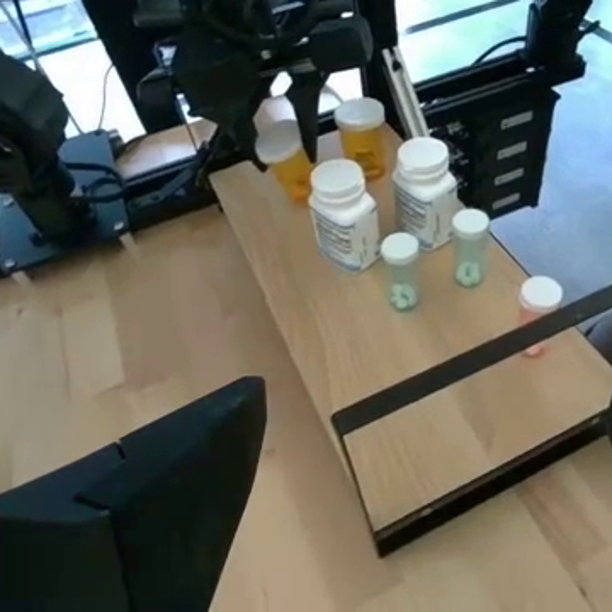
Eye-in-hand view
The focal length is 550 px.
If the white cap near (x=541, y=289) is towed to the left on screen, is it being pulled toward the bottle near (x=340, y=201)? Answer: Yes
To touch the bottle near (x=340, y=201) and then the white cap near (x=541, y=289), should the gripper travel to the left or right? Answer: Right
